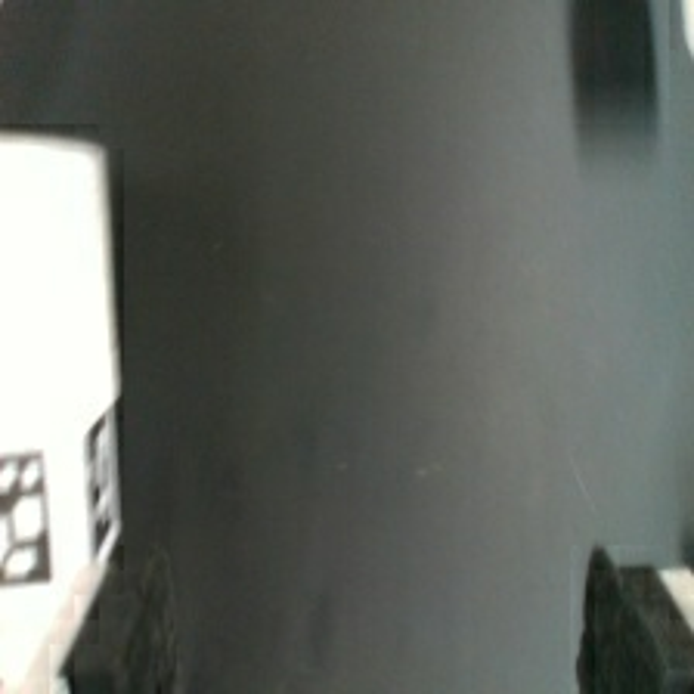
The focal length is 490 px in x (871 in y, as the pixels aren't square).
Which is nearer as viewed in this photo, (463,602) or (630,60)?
(463,602)

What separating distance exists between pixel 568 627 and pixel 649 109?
0.116 m

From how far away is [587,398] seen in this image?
0.181 metres

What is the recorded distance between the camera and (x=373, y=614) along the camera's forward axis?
0.166 meters

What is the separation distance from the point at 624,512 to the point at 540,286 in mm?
57

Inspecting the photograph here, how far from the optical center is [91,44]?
156 mm

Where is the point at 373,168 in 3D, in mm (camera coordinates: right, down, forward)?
(7, -34, 171)

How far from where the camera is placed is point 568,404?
0.180 meters

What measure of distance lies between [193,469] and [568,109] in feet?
0.503

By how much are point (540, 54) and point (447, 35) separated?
0.037 meters

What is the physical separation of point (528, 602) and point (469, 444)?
0.125 ft

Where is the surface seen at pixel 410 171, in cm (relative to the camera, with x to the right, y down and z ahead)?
(2.1, -3.4, 17.3)

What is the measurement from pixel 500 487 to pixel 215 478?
3.86 inches

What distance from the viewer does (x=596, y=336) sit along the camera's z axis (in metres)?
0.183

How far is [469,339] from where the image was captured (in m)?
0.174

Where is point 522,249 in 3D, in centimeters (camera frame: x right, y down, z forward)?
(6.2, -1.9, 17.9)

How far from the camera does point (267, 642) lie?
0.522 ft

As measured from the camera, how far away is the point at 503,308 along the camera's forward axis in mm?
177

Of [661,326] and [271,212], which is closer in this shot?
[271,212]

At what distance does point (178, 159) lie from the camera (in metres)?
0.159
